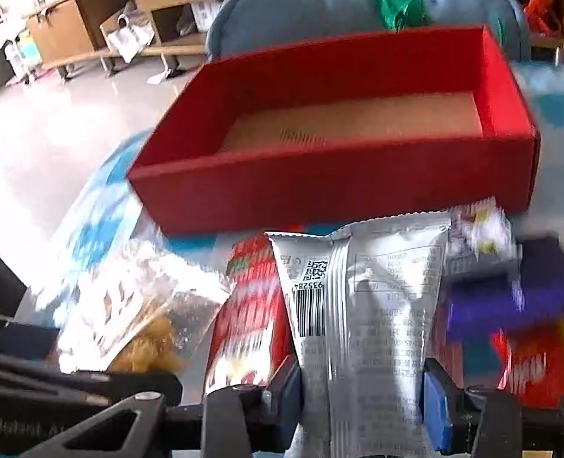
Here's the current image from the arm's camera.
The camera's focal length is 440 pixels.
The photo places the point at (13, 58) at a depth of 198.5 cm.
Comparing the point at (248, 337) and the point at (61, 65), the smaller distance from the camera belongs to the point at (248, 337).
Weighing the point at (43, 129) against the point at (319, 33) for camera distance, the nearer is the point at (319, 33).
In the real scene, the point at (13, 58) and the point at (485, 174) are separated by 255.5 cm, point to point.
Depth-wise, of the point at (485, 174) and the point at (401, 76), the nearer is the point at (485, 174).
